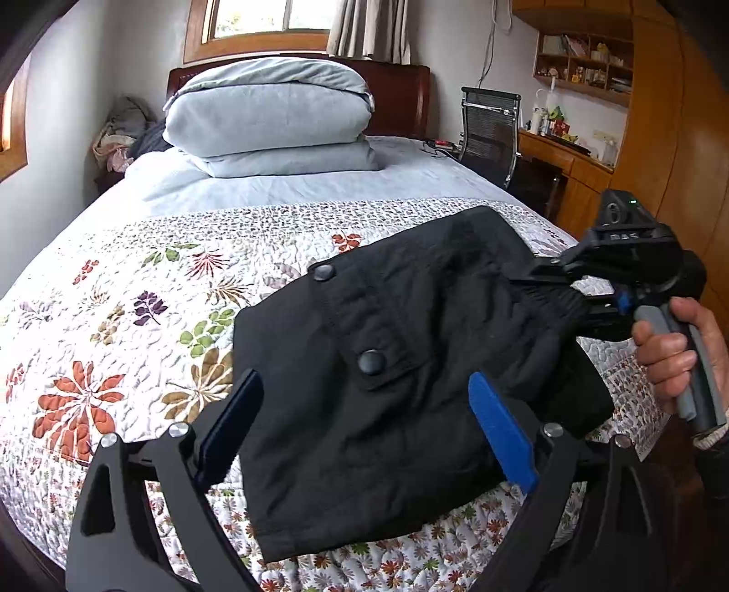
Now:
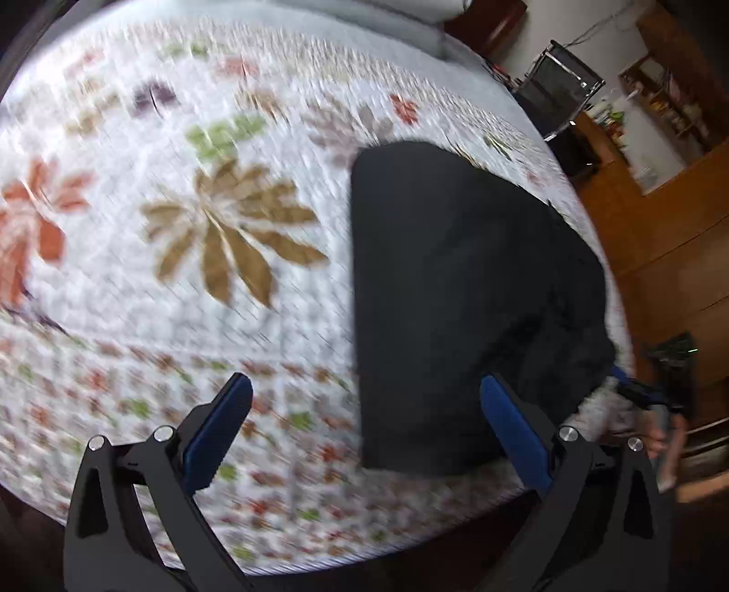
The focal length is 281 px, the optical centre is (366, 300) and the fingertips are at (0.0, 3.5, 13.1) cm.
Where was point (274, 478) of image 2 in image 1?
[276, 565]
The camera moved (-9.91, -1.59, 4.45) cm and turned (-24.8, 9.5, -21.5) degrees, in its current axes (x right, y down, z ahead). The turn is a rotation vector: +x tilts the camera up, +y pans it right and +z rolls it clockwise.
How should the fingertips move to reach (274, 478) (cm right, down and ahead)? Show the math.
In image 1: (276, 565)
Lens distortion: too large to triangulate
Depth by eye: about 13.6 cm
Right of the camera: about -5.5 cm
Down from the camera: about 10.6 cm
From the fingertips = (right, down, depth) - fingertips = (-5.5, 10.6, 13.6) - (0.0, 3.5, 13.1) = (-5.5, 7.1, 0.5) cm
Between the fingers? no
